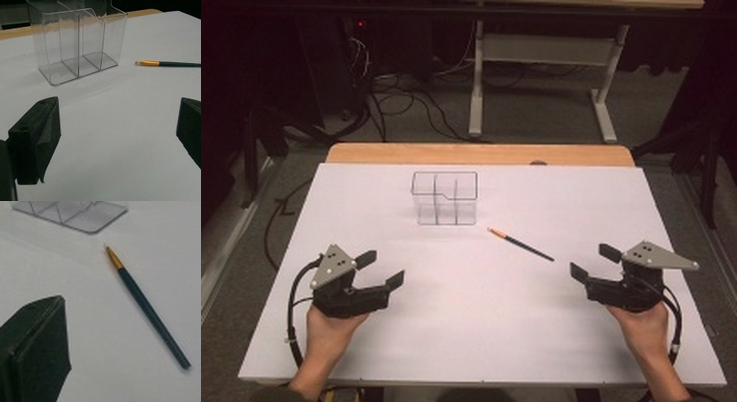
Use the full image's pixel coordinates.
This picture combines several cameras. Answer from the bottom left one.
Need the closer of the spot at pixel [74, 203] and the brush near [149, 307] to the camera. the brush near [149, 307]
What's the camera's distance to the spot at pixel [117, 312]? 25.3 cm
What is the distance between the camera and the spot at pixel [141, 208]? 36.2 cm
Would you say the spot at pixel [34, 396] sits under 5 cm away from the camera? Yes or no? no
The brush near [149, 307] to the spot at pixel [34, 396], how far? 17.2 cm
